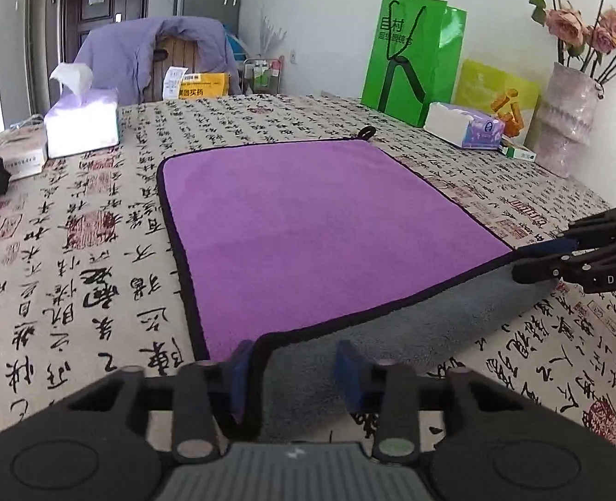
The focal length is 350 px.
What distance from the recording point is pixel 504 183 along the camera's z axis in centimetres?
46.5

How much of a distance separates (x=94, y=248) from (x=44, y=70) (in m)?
4.21

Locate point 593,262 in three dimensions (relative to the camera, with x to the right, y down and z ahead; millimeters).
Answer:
(216, 6, 193)

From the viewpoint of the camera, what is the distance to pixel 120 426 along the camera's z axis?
0.189 ft

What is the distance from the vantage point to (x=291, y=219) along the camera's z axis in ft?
0.93

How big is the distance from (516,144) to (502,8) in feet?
1.42

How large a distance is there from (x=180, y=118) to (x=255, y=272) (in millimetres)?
394

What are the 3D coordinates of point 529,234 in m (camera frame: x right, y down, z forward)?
(0.260, -0.021, 0.344)

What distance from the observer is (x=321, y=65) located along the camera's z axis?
159.6 cm

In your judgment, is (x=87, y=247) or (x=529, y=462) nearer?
(x=529, y=462)

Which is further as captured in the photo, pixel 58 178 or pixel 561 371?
pixel 58 178

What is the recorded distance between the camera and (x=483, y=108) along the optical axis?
72.3 centimetres

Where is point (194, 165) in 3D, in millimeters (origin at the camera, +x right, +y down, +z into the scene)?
(-119, -91, 344)

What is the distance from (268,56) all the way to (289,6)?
440mm

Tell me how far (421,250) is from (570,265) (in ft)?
0.42

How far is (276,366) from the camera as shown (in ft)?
0.49

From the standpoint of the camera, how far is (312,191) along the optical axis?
32.8 centimetres

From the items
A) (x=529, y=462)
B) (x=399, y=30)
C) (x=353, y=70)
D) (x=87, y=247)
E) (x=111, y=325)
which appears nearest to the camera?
(x=529, y=462)

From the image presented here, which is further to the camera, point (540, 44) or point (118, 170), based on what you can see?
point (540, 44)

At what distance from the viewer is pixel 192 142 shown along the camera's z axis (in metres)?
0.42

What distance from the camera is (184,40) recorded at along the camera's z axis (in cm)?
86.2

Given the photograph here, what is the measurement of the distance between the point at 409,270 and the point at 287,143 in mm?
259

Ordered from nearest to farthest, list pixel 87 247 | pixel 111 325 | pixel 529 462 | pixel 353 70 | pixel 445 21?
pixel 529 462 → pixel 111 325 → pixel 87 247 → pixel 445 21 → pixel 353 70
